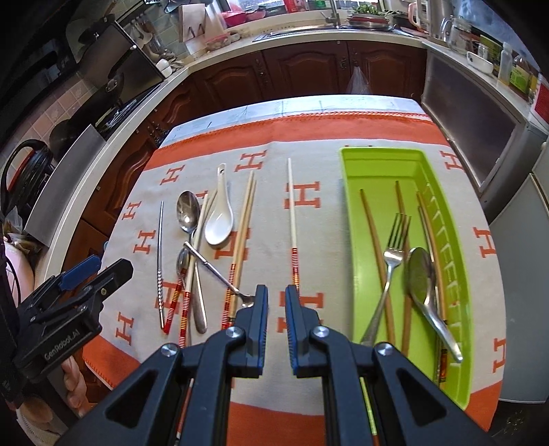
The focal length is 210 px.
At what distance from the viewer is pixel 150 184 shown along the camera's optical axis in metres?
0.384

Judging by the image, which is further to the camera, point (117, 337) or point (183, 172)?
point (183, 172)

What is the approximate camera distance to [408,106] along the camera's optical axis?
333 mm

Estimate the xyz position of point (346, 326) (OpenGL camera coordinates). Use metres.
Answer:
(0.070, -0.088, -0.184)

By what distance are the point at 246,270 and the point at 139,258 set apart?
0.197 m

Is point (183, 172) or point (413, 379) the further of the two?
point (183, 172)

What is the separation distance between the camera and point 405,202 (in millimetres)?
227

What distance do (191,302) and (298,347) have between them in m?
0.196

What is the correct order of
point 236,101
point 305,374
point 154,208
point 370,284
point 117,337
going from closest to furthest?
point 305,374
point 370,284
point 117,337
point 154,208
point 236,101

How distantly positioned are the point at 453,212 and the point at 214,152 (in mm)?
412

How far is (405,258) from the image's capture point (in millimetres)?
195

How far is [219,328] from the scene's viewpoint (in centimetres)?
21.1

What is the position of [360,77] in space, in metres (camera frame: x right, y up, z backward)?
(0.372, 0.696, -0.667)

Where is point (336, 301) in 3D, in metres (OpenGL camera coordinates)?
(0.061, -0.065, -0.199)

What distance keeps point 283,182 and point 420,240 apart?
7.77 inches

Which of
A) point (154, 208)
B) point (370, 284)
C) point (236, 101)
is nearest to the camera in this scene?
point (370, 284)

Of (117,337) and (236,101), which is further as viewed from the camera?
(236,101)

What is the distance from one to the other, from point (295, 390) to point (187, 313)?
0.495 feet

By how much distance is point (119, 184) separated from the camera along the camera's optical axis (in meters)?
0.473

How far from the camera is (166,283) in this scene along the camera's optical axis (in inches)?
10.10

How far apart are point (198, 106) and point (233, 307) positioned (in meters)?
0.975

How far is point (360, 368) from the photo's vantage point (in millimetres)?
64

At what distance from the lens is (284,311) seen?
0.206m
